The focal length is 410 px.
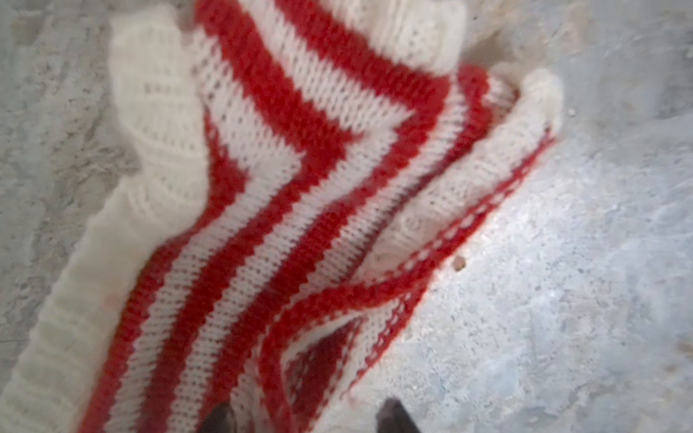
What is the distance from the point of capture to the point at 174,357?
0.10 metres

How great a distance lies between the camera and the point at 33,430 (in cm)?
9.1

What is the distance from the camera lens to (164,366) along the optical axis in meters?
0.10

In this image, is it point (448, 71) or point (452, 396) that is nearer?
point (448, 71)

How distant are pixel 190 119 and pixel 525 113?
71 millimetres

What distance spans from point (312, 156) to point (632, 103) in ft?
0.29

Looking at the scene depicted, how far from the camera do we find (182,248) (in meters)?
0.09

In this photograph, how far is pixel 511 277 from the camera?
12.3 cm

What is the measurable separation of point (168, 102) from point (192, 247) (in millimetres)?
37

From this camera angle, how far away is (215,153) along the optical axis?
2.83 inches

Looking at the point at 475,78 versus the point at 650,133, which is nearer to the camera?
the point at 475,78

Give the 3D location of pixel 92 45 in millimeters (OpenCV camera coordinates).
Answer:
(-61, -38, 91)

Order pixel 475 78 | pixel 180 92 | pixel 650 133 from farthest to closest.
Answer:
pixel 650 133
pixel 475 78
pixel 180 92

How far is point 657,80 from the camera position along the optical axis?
112 mm

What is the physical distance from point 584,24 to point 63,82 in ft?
0.42

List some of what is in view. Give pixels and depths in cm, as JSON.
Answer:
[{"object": "red-and-white striped garment", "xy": [297, 125], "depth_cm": 7.8}]

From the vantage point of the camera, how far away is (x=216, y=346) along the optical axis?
0.336 ft

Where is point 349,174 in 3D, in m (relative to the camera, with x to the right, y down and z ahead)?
(0.000, -0.008, 0.088)
